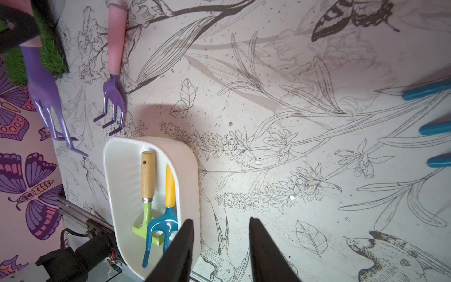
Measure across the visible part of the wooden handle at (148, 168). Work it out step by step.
Physical size ~ 8.2 cm
Opposite edges: (148, 150), (148, 198)
Size in the image = 198 - 150 = 48 px
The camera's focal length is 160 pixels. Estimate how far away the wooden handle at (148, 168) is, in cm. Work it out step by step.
Distance from the camera = focal length * physical size / size in the image = 160 * 8.2 / 48 = 27.3 cm
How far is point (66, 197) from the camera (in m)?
0.55
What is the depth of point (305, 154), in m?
0.19
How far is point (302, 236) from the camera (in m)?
0.21
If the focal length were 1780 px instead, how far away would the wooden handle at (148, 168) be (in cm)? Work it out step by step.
Distance from the camera = focal length * physical size / size in the image = 1780 * 8.2 / 48 = 304.1 cm
